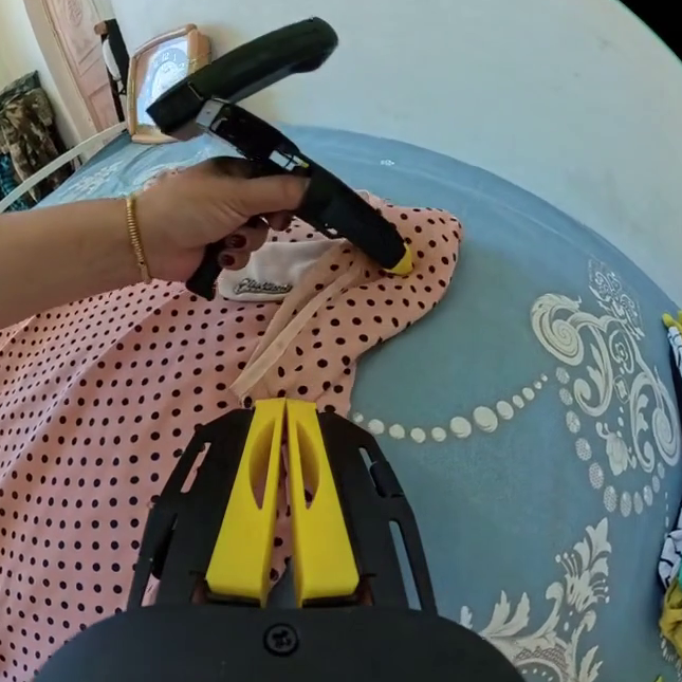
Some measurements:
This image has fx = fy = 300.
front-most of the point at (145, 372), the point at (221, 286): The point at (145, 372)
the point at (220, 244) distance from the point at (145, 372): 11.6 cm
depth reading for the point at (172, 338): 22.1 cm
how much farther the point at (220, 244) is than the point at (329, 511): 11.3 cm
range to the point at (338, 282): 23.4 cm
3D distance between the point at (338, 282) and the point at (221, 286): 10.7 cm
